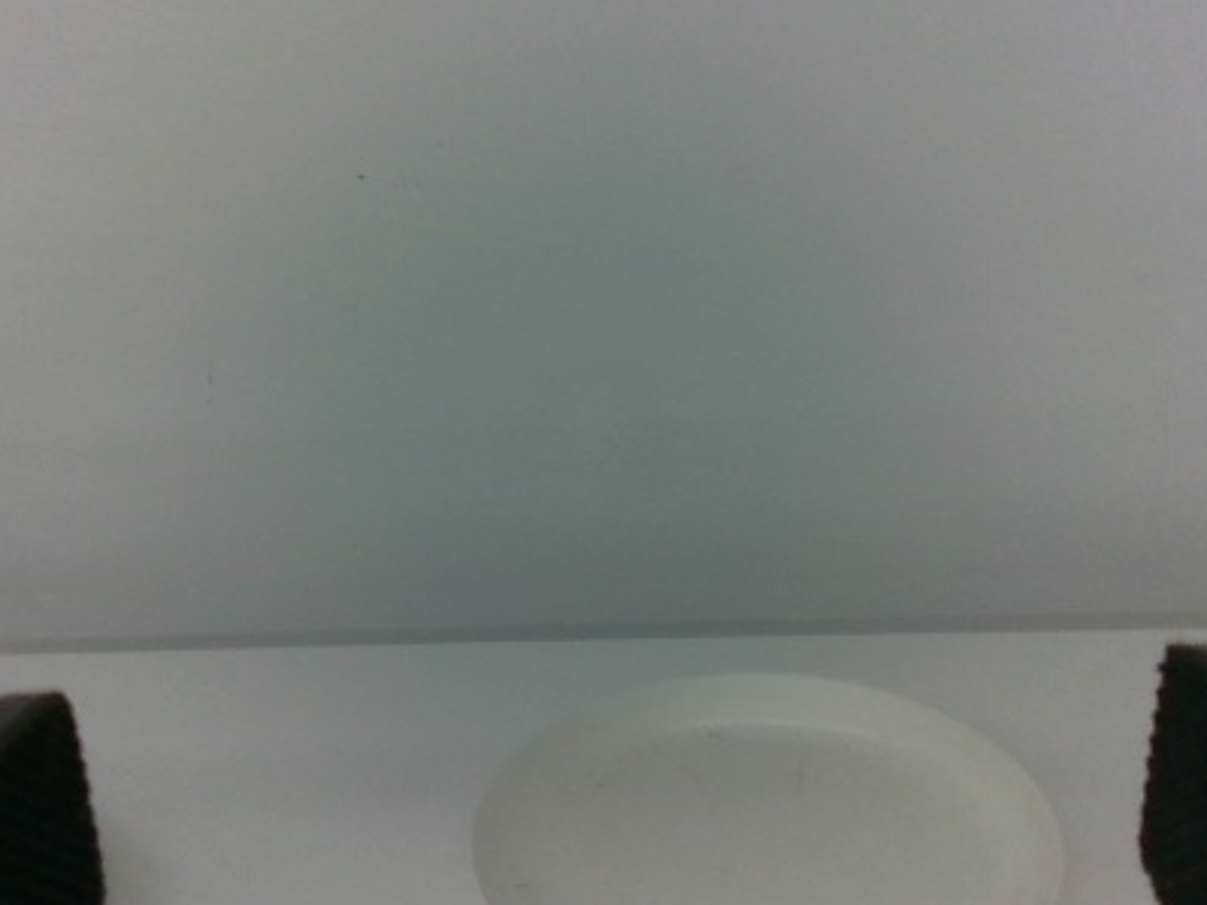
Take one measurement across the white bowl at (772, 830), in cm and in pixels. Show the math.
Physical size ≈ 19.7 cm
Opposite edges: (476, 826), (1057, 826)
Apparent size = 1057 - 476 = 581 px
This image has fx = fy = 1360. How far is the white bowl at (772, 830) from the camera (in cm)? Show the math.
Depth = focal length × physical size / apparent size = 1360 × 19.7 / 581 = 46.1 cm
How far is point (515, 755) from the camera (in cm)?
51.2
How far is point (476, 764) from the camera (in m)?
0.530
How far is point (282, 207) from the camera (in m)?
0.612
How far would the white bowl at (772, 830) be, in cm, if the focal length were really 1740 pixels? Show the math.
Depth = focal length × physical size / apparent size = 1740 × 19.7 / 581 = 59.0 cm
